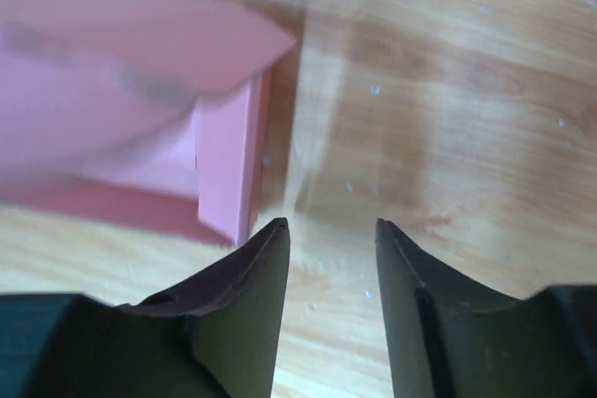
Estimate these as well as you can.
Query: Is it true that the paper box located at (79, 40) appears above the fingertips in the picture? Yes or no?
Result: yes
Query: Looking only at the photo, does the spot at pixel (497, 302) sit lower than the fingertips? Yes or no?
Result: yes
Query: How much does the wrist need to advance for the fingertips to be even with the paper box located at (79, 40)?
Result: 49 millimeters
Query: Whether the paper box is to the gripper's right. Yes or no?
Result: no
